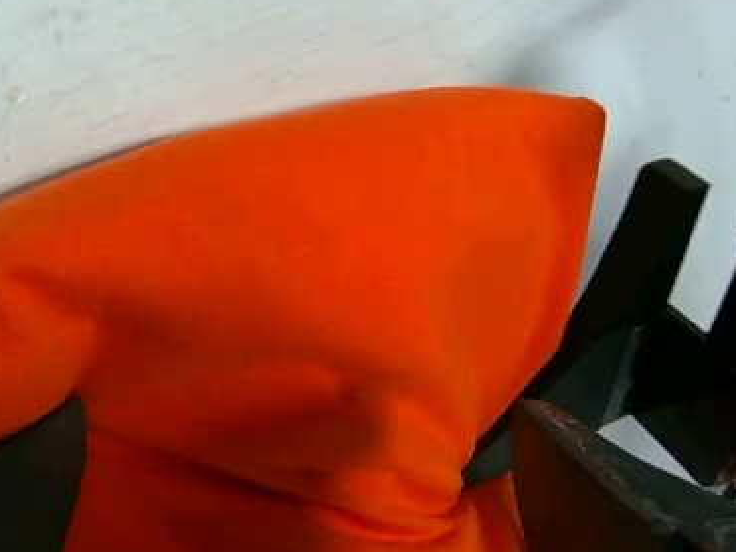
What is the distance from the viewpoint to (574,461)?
4.36 inches

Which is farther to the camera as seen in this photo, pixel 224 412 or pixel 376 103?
pixel 376 103

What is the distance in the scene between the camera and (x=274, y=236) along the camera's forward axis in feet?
0.519

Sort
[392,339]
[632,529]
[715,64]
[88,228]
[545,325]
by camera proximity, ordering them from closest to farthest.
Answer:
1. [632,529]
2. [88,228]
3. [392,339]
4. [545,325]
5. [715,64]

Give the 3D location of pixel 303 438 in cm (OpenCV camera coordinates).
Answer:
(-1.4, 3.6, 17.1)

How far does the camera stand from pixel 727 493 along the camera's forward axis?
264mm

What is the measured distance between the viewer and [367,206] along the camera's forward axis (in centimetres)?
17.6

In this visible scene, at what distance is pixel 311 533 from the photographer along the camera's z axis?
17.1 centimetres

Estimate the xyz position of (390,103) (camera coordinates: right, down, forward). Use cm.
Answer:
(0.5, -4.1, 18.9)

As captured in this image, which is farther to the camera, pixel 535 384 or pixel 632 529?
pixel 535 384

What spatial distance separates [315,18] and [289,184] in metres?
0.049

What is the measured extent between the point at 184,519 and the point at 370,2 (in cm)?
13.4

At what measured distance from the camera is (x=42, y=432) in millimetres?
126

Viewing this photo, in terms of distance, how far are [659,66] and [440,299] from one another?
0.222 meters

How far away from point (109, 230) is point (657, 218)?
0.178m

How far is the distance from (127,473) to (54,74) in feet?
0.259

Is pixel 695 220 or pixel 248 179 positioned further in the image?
pixel 695 220

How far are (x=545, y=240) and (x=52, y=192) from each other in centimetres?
14.1

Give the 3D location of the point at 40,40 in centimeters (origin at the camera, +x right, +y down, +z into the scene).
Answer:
(-5.8, -4.1, 13.6)

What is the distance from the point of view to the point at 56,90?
139 mm

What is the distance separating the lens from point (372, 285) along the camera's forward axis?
6.93 inches

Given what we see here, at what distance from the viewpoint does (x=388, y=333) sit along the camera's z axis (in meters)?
0.178

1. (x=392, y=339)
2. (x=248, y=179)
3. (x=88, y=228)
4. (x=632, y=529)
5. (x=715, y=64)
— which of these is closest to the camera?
(x=632, y=529)
